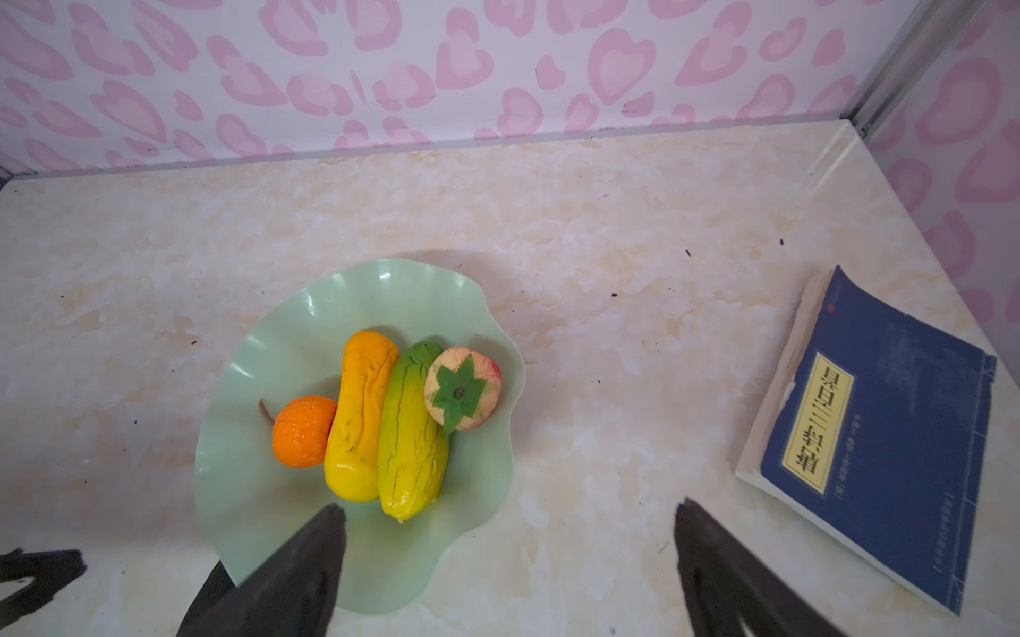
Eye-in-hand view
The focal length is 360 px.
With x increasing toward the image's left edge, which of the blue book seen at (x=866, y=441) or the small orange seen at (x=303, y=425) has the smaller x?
the blue book
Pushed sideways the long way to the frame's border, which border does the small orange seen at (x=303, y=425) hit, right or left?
right
